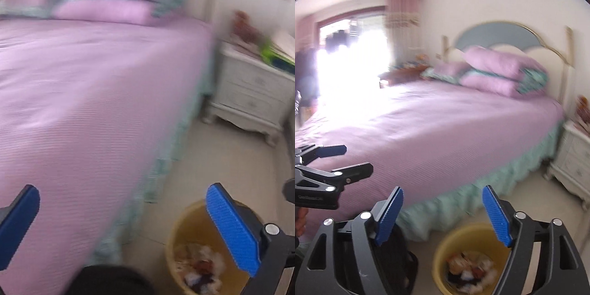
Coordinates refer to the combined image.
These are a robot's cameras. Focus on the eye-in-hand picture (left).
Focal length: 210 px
(1) Please report the distance between the lens and the white nightstand seen at (256, 92). Use m.
Solution: Approximately 0.973 meters.
(2) Which one's further back, the purple cover seen at (21, 105) or the spot at (254, 84)?
Solution: The spot at (254, 84).
(3) Need the farther of the spot at (113, 11) and the spot at (174, 73) from the camera.
Solution: The spot at (113, 11).
(4) Compared to the spot at (265, 209), how much farther from the lens is the spot at (220, 159)? Use m.
Solution: Approximately 0.199 meters.
(5) Along the viewing direction, how far away is the spot at (269, 202)? Use m.
Solution: Approximately 0.831 meters.
(6) Does the spot at (148, 206) sit beyond the 1.8 meters mark from the camera? Return a boolean.
Solution: False
